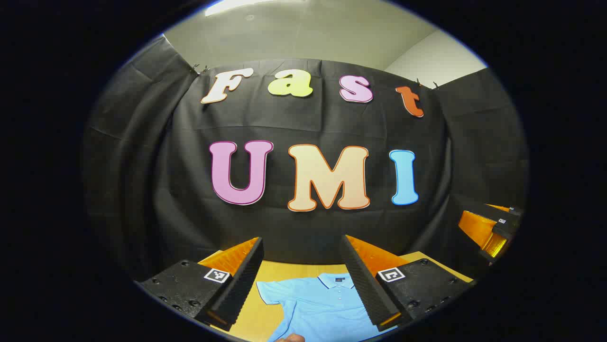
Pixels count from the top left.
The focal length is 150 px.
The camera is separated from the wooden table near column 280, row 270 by 0.503 meters.
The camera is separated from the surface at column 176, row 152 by 0.615 meters.
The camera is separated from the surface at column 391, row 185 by 0.572 meters.
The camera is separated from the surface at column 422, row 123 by 0.606 meters.
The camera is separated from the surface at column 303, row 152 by 0.605 meters.
